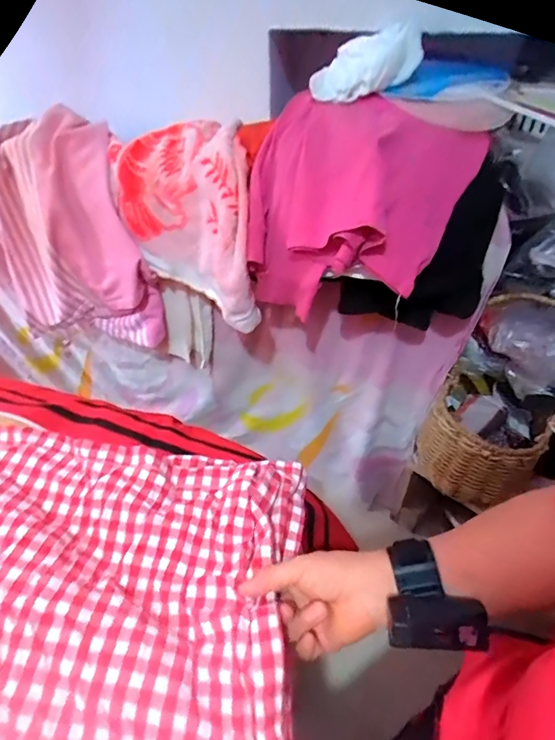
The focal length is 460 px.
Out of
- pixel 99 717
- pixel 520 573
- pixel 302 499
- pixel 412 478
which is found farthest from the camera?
pixel 412 478

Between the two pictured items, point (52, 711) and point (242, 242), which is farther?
point (242, 242)

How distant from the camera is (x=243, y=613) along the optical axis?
388 millimetres

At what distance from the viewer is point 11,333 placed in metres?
1.11

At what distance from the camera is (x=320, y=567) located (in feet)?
1.29

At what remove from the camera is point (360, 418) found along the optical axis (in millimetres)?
940

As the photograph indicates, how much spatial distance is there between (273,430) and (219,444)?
481 millimetres

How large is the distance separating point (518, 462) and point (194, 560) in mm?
517

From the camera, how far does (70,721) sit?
322 millimetres

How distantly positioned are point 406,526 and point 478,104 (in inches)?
32.20

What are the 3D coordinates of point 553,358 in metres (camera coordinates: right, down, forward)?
(0.396, -0.016, 0.654)

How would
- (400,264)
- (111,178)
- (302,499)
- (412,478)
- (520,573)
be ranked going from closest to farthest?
(520,573)
(302,499)
(400,264)
(111,178)
(412,478)

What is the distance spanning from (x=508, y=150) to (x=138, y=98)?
0.89m

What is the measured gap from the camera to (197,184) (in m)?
0.65

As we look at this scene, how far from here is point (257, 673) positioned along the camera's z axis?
13.49 inches

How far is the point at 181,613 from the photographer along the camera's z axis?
401 mm

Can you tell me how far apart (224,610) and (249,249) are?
1.366 feet

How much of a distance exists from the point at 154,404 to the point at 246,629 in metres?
0.81

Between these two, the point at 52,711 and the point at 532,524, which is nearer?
the point at 52,711

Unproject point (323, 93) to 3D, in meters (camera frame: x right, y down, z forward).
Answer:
(0.056, -0.341, 0.563)

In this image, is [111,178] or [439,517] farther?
[439,517]

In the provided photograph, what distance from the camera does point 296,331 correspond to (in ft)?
2.69

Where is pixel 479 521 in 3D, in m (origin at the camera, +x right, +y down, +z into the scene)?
(0.177, 0.133, 0.398)
